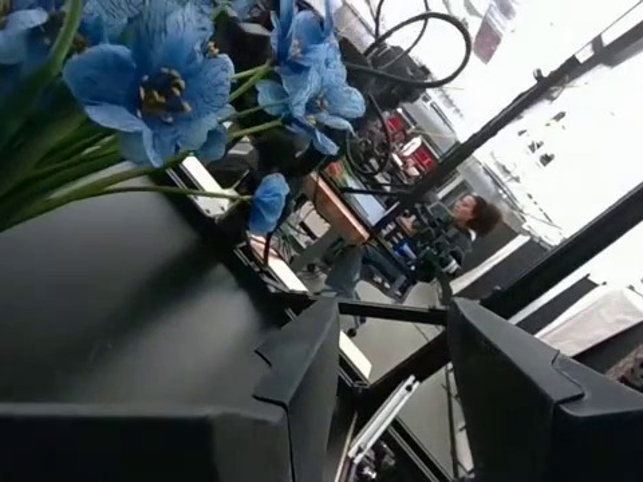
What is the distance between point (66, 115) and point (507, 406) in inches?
7.38

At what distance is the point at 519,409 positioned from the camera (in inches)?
2.61

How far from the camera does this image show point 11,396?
1.068ft

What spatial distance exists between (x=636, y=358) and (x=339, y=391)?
2.799 meters

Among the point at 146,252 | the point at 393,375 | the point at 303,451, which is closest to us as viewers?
the point at 303,451

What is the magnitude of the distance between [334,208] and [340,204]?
2.71 inches

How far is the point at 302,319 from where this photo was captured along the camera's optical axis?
9.0 cm

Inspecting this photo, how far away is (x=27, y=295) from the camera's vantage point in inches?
15.44

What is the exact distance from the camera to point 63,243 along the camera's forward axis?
1.531ft

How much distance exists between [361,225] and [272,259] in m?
1.042

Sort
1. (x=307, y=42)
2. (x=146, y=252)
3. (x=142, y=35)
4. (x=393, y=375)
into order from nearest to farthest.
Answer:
(x=142, y=35), (x=307, y=42), (x=146, y=252), (x=393, y=375)

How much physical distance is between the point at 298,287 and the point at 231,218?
7.62 inches

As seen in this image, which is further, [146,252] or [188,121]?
[146,252]

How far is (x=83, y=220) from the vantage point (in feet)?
1.686

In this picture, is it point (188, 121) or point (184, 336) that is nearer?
point (188, 121)

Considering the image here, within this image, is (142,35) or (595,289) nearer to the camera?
(142,35)

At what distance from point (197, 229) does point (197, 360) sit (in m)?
0.263

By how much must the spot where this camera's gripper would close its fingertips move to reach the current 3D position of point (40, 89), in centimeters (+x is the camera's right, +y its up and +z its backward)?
(-12.4, 7.7, -6.2)

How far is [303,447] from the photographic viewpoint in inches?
2.49

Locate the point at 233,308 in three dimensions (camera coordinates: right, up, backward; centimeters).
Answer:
(-12.2, -9.6, -62.6)

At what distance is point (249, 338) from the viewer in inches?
23.81

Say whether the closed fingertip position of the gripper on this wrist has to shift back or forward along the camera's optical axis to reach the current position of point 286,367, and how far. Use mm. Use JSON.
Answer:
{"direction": "back", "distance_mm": 39}

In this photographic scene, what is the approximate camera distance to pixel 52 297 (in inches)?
16.18

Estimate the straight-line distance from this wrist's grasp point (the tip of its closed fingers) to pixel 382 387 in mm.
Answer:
616

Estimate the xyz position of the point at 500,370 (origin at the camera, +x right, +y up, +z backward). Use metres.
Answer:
(0.031, -0.022, -0.073)

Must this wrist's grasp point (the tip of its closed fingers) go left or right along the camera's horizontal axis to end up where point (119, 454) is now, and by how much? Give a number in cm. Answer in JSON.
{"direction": "left", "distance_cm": 3.6}

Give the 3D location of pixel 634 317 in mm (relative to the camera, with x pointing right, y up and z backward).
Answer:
(2271, -560, -2937)
